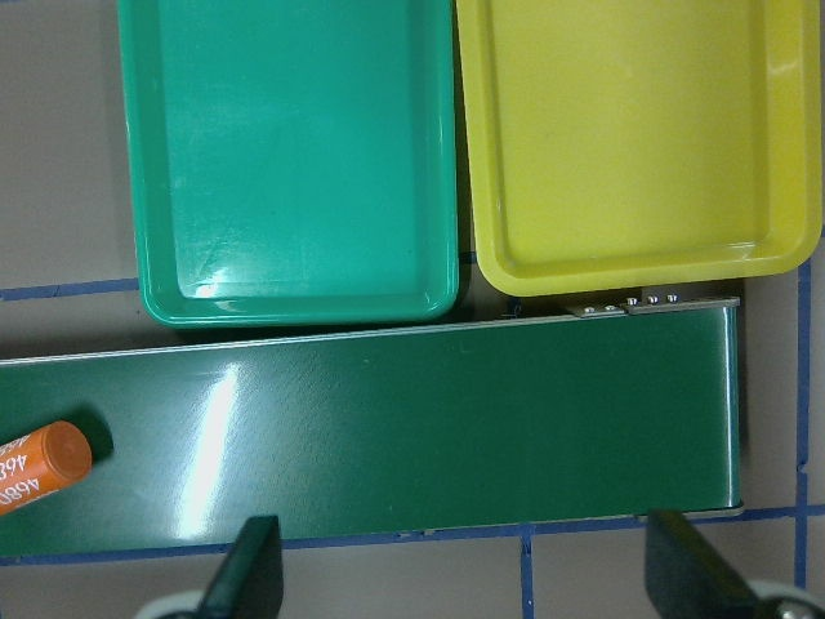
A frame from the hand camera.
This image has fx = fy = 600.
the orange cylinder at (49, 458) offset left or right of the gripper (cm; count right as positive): -27.0
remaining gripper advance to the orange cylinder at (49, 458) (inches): 9.9
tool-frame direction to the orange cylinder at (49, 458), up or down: down
